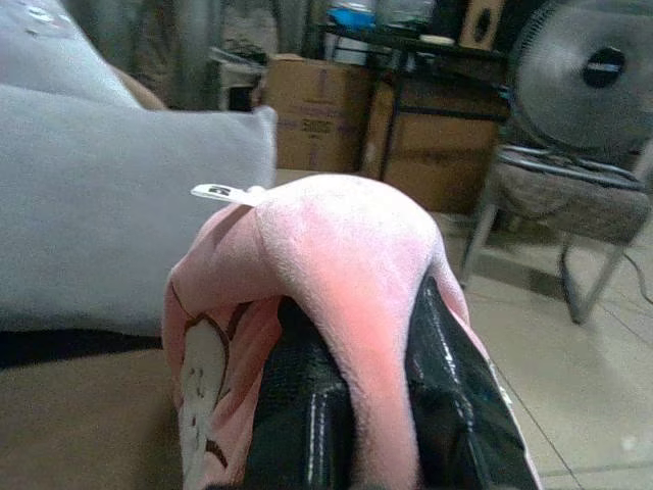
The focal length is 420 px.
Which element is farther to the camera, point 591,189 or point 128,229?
point 591,189

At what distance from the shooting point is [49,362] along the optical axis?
1.328 feet

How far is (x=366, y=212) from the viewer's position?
0.075m

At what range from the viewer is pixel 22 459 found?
33.0 cm

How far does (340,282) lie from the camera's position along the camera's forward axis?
6.4 centimetres

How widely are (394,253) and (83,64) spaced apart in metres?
0.640

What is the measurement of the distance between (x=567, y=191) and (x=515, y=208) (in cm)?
13.8

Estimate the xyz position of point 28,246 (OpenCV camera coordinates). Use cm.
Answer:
(-25.6, 0.1, 35.1)

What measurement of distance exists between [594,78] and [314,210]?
1.319 m

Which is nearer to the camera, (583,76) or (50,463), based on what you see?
(50,463)

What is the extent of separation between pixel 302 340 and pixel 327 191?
0.029 m

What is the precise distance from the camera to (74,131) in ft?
1.255

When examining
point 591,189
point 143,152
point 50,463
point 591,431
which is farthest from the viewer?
point 591,189

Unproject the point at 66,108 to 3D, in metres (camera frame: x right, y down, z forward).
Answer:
(-0.252, -0.131, 0.396)

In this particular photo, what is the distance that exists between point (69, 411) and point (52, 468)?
4.9 cm

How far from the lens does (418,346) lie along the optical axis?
0.064 m

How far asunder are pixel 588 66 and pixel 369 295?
1328mm

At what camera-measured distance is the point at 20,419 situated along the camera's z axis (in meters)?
0.358

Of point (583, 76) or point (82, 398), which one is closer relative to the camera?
point (82, 398)

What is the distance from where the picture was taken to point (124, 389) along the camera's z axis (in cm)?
38.8

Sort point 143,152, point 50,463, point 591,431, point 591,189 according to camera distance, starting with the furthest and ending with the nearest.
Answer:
point 591,189, point 591,431, point 143,152, point 50,463

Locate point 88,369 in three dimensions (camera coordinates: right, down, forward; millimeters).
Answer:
(-235, 120, 402)

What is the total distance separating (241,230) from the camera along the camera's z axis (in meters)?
0.086
